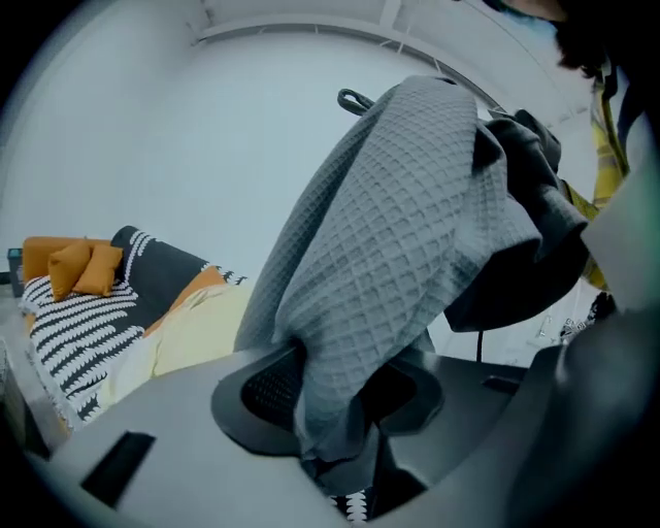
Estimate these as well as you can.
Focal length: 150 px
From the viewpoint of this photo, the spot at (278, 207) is 61.1 cm away.
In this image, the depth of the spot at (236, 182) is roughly 60.4 cm.
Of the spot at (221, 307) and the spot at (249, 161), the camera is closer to the spot at (221, 307).
